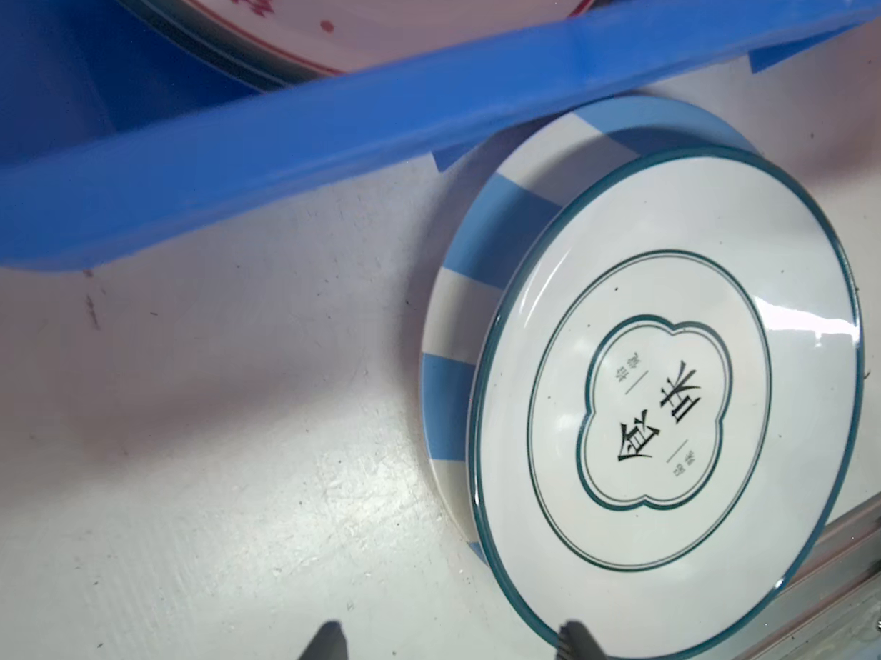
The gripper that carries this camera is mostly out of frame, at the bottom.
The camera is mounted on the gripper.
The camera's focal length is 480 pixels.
(1) Say the depth of the blue-white striped plate at (x=453, y=373). Report lengths in cm. Format: JSON
Solution: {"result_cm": 17.5}
(2) Is the blue-white striped plate at (x=453, y=373) on the gripper's line, within 2.8cm? Format: JSON
Solution: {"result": true}
